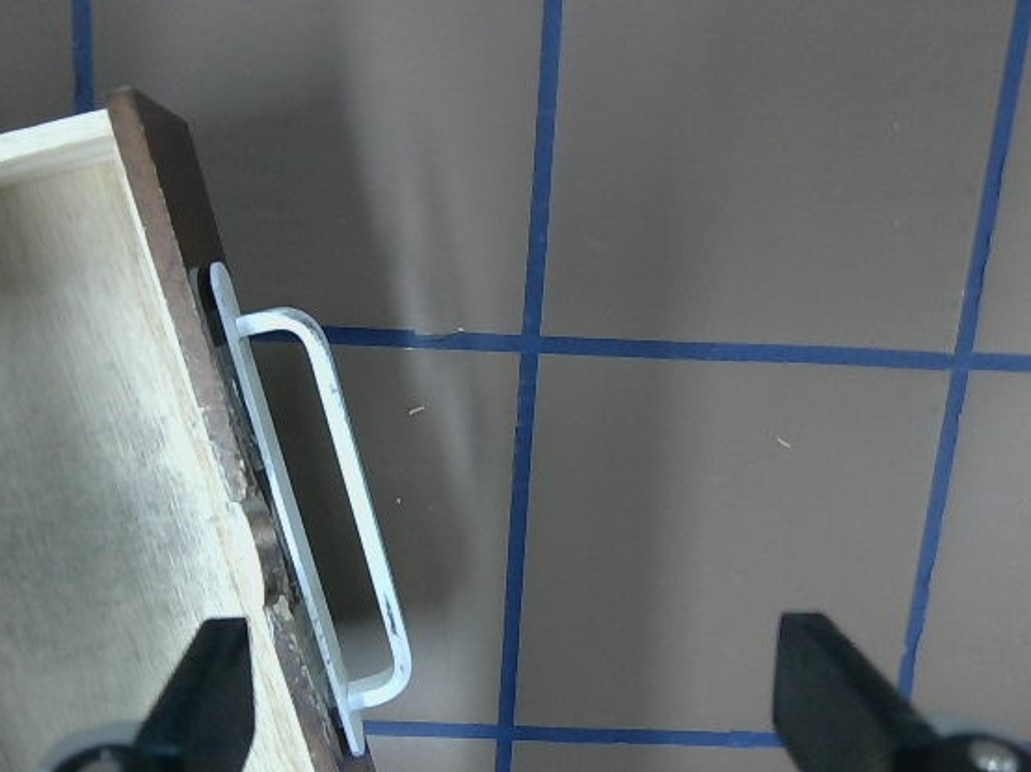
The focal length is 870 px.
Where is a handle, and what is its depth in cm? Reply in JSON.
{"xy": [384, 685], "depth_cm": 35.6}
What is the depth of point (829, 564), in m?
0.501
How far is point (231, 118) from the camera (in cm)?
44.4
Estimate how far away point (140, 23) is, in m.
0.434
